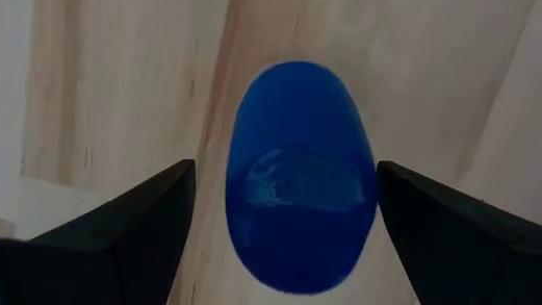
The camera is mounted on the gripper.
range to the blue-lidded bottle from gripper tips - 2.7 centimetres
